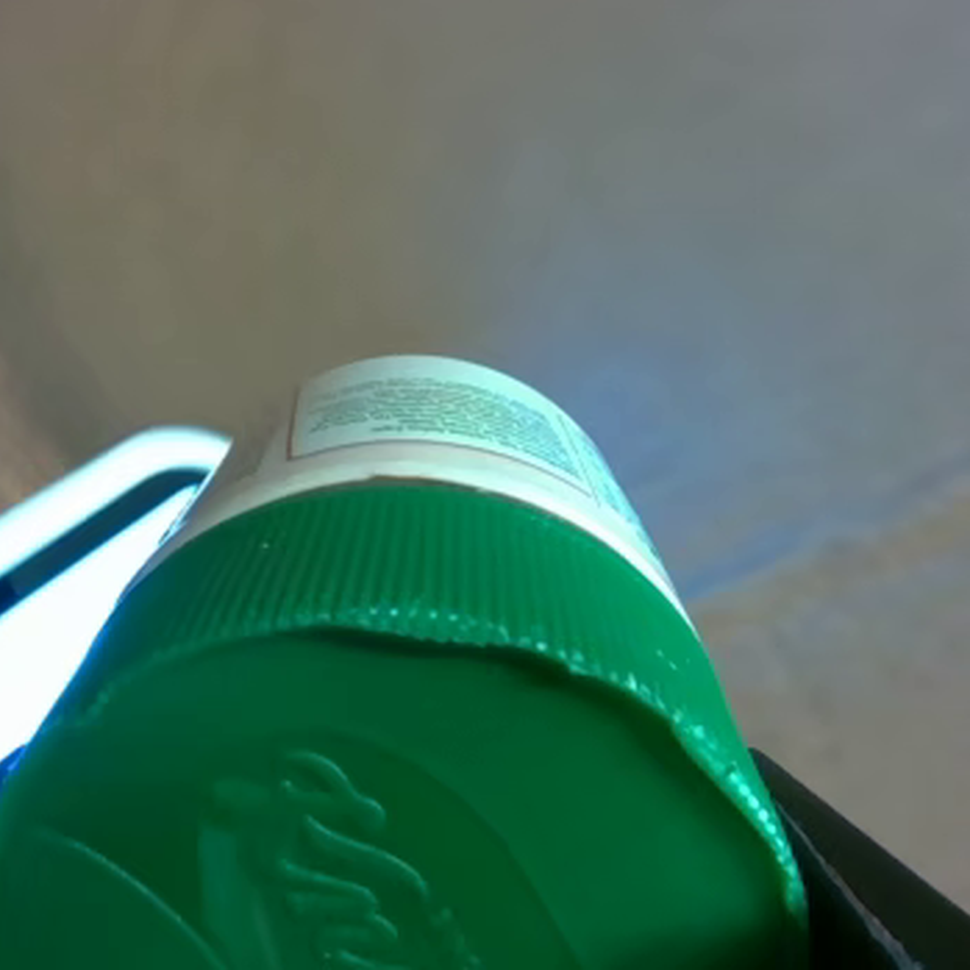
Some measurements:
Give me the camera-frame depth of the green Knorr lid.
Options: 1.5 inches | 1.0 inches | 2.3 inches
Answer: 2.3 inches
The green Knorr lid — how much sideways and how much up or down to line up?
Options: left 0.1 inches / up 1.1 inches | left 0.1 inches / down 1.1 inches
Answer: left 0.1 inches / up 1.1 inches
